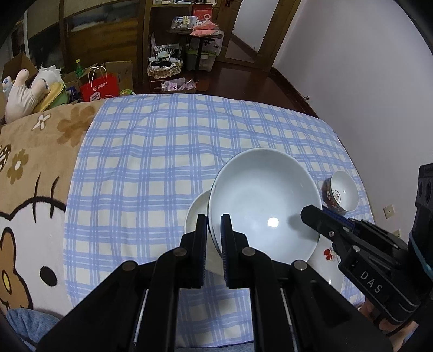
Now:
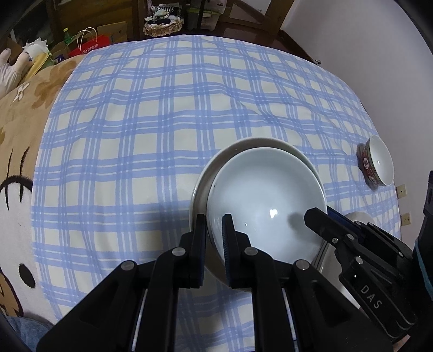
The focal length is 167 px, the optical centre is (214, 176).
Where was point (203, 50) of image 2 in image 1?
[197, 113]
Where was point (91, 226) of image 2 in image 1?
[119, 240]
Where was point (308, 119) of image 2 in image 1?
hidden
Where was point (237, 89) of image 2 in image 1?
[220, 147]
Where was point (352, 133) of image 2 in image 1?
[318, 171]
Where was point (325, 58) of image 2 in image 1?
[313, 94]
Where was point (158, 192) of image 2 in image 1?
[165, 220]
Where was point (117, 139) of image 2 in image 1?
[136, 183]
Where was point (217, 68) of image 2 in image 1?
[206, 129]
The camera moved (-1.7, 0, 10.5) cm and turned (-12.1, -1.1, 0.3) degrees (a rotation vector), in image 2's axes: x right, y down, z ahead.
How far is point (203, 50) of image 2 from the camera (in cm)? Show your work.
In image 1: (197, 113)
Lens distortion: too large to triangulate
Depth ≈ 25.5 cm
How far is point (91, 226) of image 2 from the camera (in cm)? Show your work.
In image 1: (119, 240)
Lens distortion: too large to triangulate
Depth ≈ 14.1 cm
